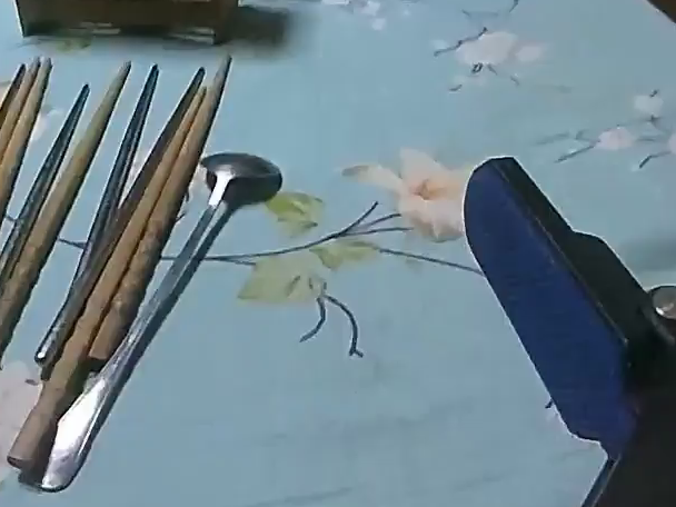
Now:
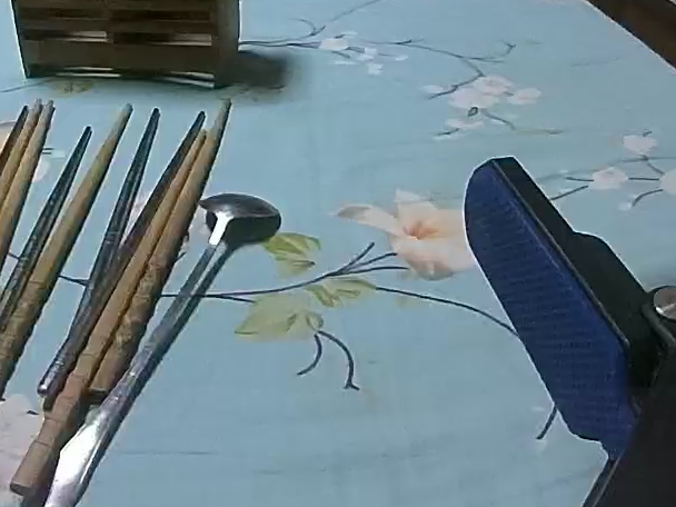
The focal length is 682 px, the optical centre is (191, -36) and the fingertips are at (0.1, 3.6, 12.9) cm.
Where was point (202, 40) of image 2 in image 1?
out of view
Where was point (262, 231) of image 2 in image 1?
[264, 191]
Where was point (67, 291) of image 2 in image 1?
[65, 255]
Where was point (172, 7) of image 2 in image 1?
out of view
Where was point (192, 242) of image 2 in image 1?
[192, 202]
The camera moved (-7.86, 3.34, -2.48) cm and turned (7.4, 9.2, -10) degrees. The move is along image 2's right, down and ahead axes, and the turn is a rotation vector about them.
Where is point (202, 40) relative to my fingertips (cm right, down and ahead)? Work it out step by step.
In image 1: out of view, so can't triangulate
Estimated depth: about 38.4 cm
Right of the camera = (x - centre x) * depth / focal length = (202 - 191) * 38.4 / 682 = 0.6 cm
Down from the camera = (y - centre y) * depth / focal length = (40 - (-36)) * 38.4 / 682 = 4.3 cm
From the fingertips = (right, down, depth) - fingertips = (0.6, 4.3, 38.4) - (0.1, 3.6, 12.9) = (0.5, 0.7, 25.5) cm
Between the fingers? no
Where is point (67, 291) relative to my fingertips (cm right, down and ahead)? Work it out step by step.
In image 1: (65, 255)
Lens distortion: too large to triangulate
Estimated depth: about 21.8 cm
Right of the camera: about -4.4 cm
Down from the camera: about 11.6 cm
From the fingertips = (right, down, depth) - fingertips = (-4.4, 11.6, 21.8) - (0.1, 3.6, 12.9) = (-4.5, 8.0, 8.9) cm
Between the fingers? no
